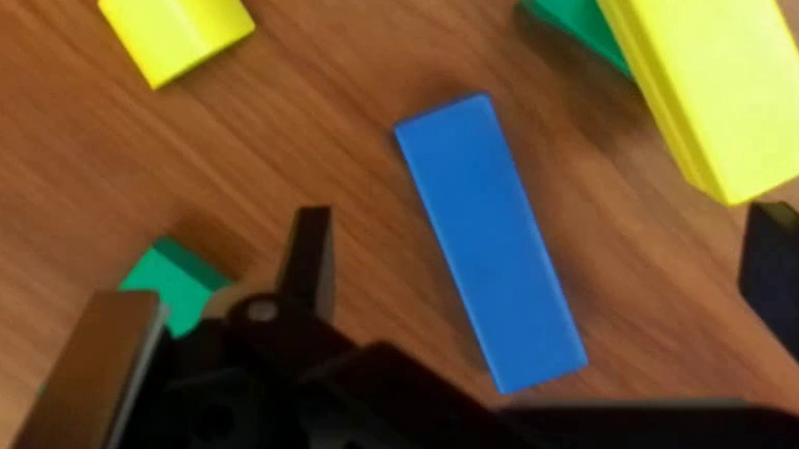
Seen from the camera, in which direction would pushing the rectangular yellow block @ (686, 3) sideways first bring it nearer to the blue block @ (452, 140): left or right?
left
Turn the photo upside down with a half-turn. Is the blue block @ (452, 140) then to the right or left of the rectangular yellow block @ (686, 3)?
right
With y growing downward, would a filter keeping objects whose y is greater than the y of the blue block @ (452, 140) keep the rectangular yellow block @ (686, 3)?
no
